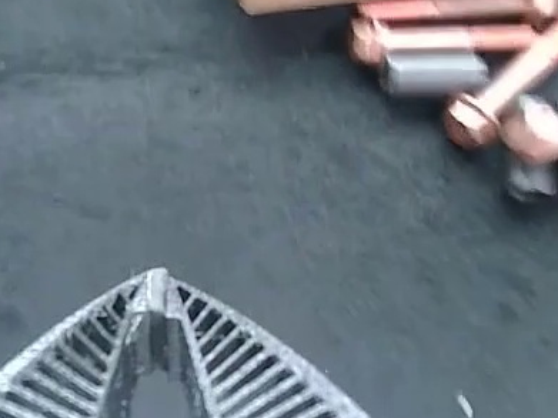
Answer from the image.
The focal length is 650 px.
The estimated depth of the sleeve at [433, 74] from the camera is 23.8 centimetres.
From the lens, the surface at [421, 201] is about 24.1 centimetres away.
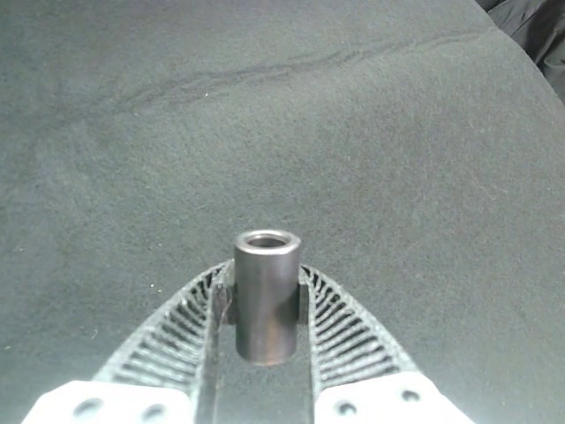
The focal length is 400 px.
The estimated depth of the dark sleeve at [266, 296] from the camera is 11.6 centimetres.
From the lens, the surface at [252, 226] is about 20.7 centimetres away.
